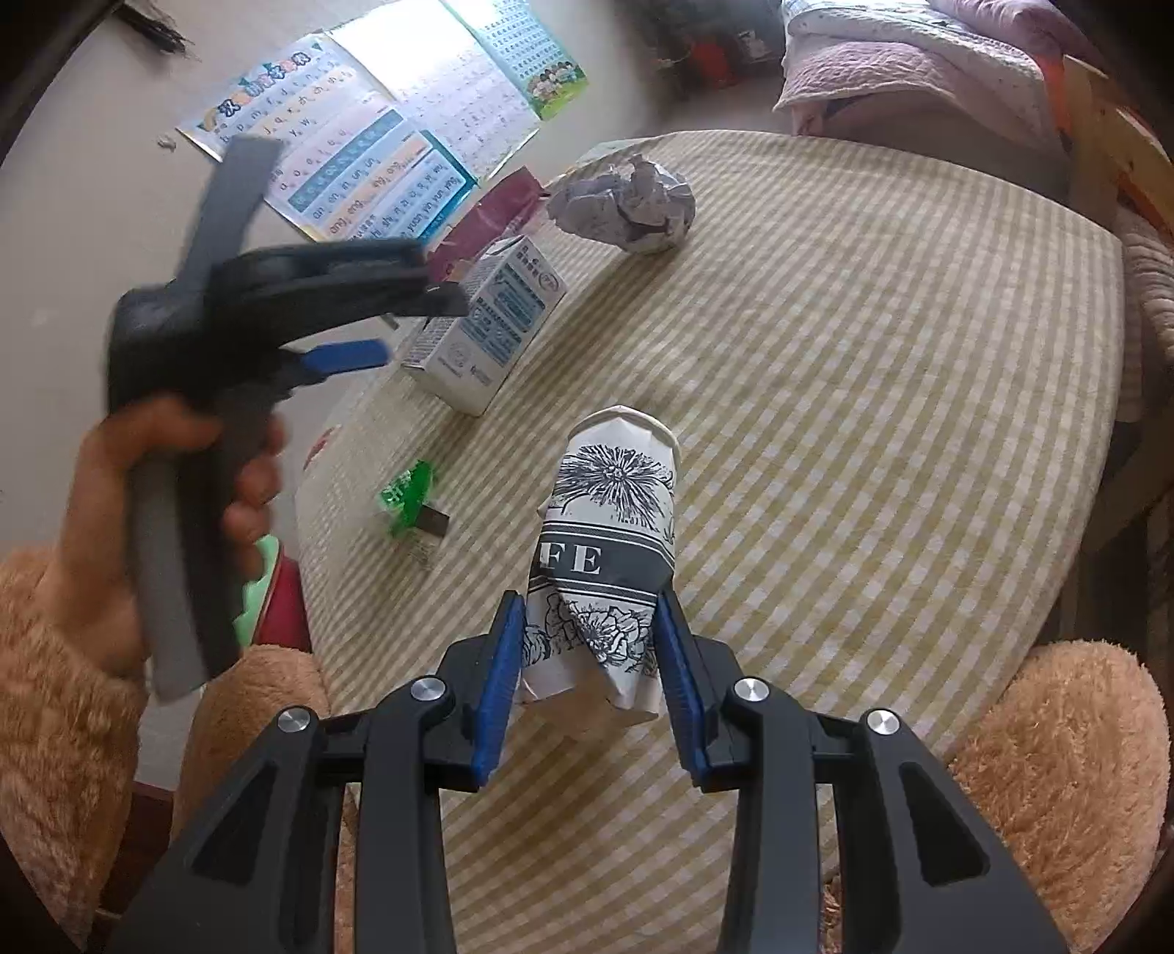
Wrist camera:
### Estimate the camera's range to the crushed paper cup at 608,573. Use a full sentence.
In this image, the depth of the crushed paper cup at 608,573 is roughly 0.12 metres.

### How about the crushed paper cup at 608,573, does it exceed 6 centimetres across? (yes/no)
No.

